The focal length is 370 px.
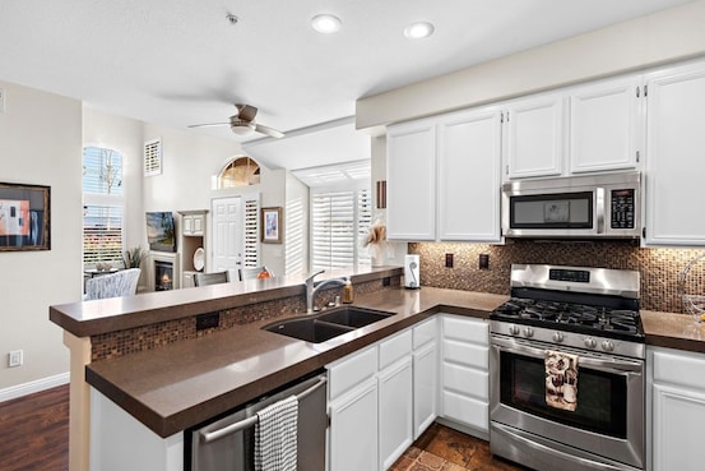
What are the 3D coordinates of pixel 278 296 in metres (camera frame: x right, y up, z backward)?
(-0.45, -0.38, -2.23)

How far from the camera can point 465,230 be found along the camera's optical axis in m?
2.87

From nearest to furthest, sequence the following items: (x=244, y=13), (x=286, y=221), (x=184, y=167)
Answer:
(x=244, y=13)
(x=286, y=221)
(x=184, y=167)

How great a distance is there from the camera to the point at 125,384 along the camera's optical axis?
4.25 feet

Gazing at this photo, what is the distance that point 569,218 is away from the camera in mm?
2403

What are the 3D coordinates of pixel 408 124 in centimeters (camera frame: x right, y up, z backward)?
(48, 95, -314)

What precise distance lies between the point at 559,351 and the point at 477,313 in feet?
1.72

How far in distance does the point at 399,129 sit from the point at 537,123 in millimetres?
1089

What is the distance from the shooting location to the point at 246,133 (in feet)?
11.5

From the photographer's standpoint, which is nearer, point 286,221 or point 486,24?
point 486,24

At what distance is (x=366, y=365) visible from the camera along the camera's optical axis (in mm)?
1932

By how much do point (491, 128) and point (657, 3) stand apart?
3.49ft

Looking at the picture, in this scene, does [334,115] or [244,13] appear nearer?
[244,13]

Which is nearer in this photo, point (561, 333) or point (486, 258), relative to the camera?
point (561, 333)

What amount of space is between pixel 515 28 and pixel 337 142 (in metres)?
2.31

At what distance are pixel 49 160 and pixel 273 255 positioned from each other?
281 cm

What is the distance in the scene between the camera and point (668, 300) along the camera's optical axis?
7.77 ft

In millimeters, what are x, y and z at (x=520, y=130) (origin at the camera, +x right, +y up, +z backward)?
(1190, 739, -2607)

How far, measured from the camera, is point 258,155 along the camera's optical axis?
498cm

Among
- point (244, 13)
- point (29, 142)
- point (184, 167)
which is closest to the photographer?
point (244, 13)

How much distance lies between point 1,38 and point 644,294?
175 inches

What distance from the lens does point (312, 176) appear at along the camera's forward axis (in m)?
5.05

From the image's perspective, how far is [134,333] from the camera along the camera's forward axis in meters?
1.61
